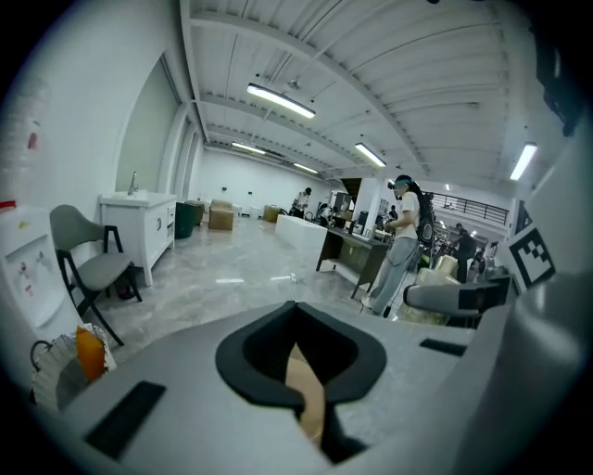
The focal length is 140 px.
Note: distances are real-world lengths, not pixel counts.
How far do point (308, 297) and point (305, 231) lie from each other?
1.71m

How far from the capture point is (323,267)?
242.7 centimetres

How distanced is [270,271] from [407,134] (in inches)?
141.32

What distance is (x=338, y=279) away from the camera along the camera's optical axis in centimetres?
209.9

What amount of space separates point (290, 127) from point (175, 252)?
3447 mm

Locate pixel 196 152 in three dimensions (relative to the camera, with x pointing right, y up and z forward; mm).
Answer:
(-2984, 2484, 3383)

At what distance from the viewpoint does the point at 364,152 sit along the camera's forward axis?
2881 millimetres

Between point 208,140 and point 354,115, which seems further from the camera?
point 208,140

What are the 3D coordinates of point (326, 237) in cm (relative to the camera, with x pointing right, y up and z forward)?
(47.8, -4.0, 211.3)

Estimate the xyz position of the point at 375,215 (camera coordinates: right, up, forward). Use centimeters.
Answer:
(282.2, 65.9, 451.4)

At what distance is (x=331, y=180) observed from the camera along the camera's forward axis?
16.444ft

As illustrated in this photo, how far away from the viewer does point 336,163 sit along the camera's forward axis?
4.93 metres

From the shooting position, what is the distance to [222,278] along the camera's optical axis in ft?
4.80

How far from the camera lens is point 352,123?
7.770 ft

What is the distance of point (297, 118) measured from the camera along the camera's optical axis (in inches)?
104.50

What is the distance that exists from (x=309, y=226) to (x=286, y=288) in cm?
171.0

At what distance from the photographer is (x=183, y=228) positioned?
209.1cm

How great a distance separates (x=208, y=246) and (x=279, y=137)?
3738 mm

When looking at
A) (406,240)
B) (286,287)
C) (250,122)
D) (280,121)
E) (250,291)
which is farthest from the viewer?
(250,122)

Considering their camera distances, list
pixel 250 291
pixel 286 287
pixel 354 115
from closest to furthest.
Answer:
1. pixel 250 291
2. pixel 286 287
3. pixel 354 115

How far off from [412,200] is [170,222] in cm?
275.3

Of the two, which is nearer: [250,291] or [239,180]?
[250,291]

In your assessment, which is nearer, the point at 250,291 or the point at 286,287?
the point at 250,291
